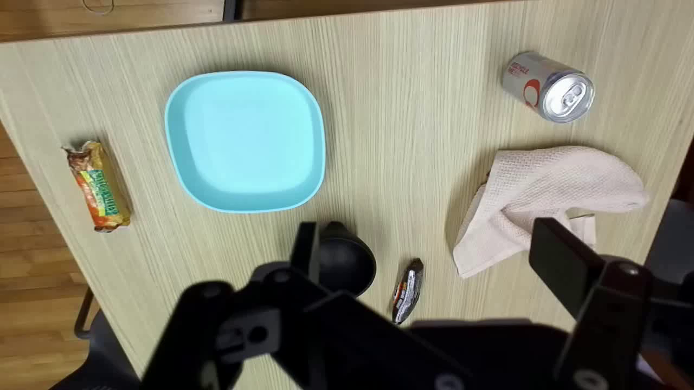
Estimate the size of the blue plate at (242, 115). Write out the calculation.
Actual size ~ 18.6 cm
Opposite edges: (168, 142), (324, 142)
Size in the image = 324 - 168 = 156 px
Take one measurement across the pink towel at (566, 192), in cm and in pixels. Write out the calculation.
Actual size ~ 25.0 cm
Opposite edges: (464, 219), (637, 175)
Size in the image = sqrt((637 - 464)**2 + (219 - 175)**2) = 179 px
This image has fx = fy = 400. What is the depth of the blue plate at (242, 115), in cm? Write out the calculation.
Depth = focal length * actual size / size in the image = 400 * 18.6 / 156 = 47.7 cm
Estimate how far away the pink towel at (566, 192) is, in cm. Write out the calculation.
Depth = focal length * actual size / size in the image = 400 * 25.0 / 179 = 55.9 cm
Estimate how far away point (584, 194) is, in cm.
56.8
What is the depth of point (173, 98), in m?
0.448
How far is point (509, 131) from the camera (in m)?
0.541
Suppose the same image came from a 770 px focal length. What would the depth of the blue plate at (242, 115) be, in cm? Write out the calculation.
Depth = focal length * actual size / size in the image = 770 * 18.6 / 156 = 91.8 cm
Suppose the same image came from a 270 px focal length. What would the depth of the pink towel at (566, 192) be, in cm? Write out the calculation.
Depth = focal length * actual size / size in the image = 270 * 25.0 / 179 = 37.7 cm
